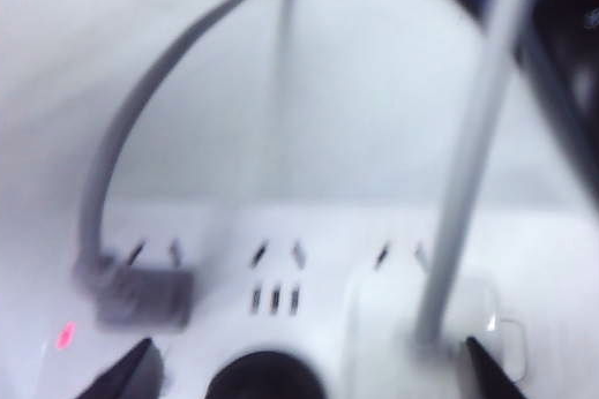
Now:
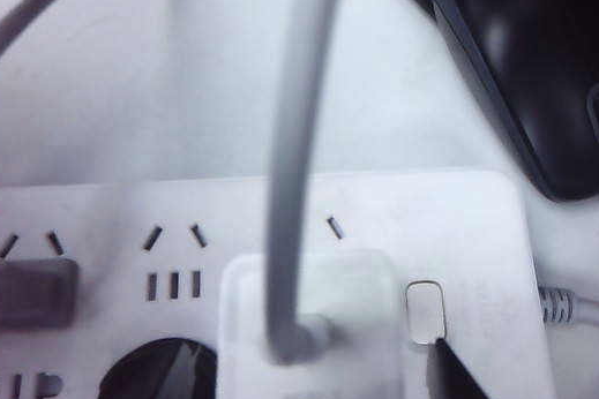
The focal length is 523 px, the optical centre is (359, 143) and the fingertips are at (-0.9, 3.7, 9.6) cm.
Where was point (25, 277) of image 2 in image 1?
[154, 278]
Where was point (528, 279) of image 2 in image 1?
out of view
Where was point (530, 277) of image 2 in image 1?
out of view
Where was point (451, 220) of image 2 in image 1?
[536, 261]
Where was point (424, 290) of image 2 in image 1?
[507, 327]
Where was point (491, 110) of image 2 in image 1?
[575, 155]
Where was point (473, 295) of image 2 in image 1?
[555, 336]
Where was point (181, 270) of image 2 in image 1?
[282, 288]
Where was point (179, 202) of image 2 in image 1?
[283, 222]
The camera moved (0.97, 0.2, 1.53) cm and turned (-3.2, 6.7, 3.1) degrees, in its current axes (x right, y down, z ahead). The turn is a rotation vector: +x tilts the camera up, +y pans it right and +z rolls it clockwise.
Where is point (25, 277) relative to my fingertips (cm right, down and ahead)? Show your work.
Same point in image 1: (154, 278)
Lens distortion: small
Corrected for the turn = (154, 278) rotated by (3.2, -6.7, -3.1) degrees = (91, 267)
Disparity in x = 91 - 25 = 66 px
Pixels from centre = 91 - 359 = -268 px
Depth = (focal length * move right - pixels from centre * move ahead) / disparity = (523 * 0.97 - (-268) * 1.53) / 66 = (507.31 - (-410.04)) / 66 = 917.35 / 66 = 13.9 cm
Right of the camera = (x - centre x) * depth / focal length = (25 - 359) * 13.9 / 523 = -8.9 cm
Down from the camera = (y - centre y) * depth / focal length = (277 - 143) * 13.9 / 523 = 3.6 cm
Offset = (right, down, depth) - fingertips = (-8.9, 3.6, 13.9) - (-0.9, 3.7, 9.6) = (-8.0, -0.1, 4.3) cm
Between the fingers? no
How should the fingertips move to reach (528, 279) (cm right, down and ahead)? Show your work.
Same point in image 1: out of view, so can't triangulate
Depth ~ 16.6 cm
Right of the camera = (x - centre x) * depth / focal length = (528 - 359) * 16.6 / 523 = 5.4 cm
Down from the camera = (y - centre y) * depth / focal length = (279 - 143) * 16.6 / 523 = 4.3 cm
Offset = (right, down, depth) - fingertips = (5.4, 4.3, 16.6) - (-0.9, 3.7, 9.6) = (6.3, 0.6, 7.0) cm
Between the fingers? no
